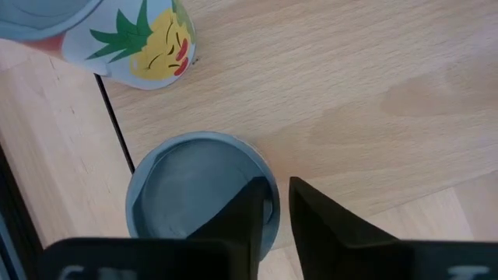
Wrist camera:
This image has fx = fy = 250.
Input: What's the planar correction from the current tool axis to the grey-topped can seen at (198, 190) in millimetres?
Output: left by 34, down by 4
